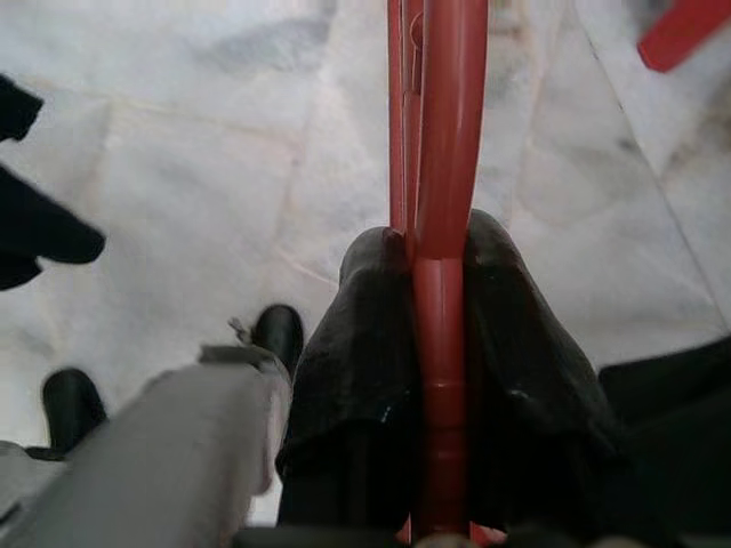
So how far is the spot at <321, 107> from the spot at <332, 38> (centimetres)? 10.4 cm
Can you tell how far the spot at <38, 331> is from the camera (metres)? 0.615 m
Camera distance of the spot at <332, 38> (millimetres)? 661 mm
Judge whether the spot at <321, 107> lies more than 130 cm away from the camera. no
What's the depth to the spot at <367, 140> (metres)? 0.652 m
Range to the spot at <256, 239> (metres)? 0.636 m
